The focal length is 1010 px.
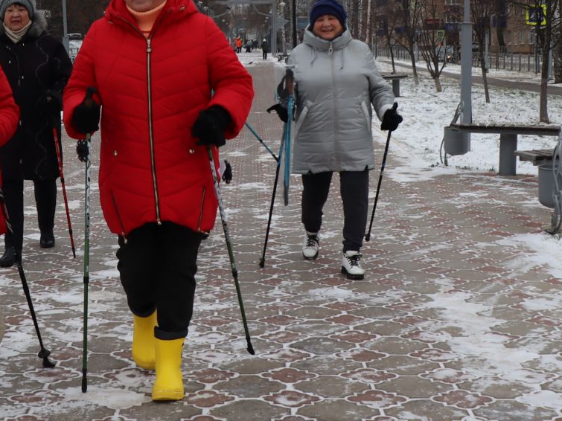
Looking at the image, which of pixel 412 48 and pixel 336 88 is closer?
pixel 336 88

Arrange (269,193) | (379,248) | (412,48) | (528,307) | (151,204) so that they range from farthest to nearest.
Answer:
1. (412,48)
2. (269,193)
3. (379,248)
4. (528,307)
5. (151,204)

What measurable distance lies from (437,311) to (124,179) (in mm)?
2483

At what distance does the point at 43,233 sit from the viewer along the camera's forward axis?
770 cm

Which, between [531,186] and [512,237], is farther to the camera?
[531,186]

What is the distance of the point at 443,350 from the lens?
5.35 metres

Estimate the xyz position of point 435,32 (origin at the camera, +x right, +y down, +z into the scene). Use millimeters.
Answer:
(4903, -5741, 33303)

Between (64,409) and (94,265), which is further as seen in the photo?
(94,265)

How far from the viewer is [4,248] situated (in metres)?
7.54

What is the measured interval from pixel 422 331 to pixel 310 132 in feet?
6.04

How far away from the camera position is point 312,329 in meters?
5.69

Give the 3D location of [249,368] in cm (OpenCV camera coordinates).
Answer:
(-16, 75, 497)

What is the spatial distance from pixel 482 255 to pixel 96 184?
210 inches

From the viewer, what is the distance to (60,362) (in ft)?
16.2

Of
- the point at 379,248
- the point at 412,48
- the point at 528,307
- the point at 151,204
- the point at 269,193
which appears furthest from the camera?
the point at 412,48

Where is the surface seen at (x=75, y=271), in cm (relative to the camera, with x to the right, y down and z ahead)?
(-141, 43, 693)

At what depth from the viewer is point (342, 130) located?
22.7 ft

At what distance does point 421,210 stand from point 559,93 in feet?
75.2

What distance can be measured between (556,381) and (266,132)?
1272cm

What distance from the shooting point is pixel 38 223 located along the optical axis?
27.0ft

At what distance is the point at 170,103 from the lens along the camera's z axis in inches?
168

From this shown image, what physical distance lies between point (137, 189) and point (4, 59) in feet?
10.1

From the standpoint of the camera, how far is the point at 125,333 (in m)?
5.47
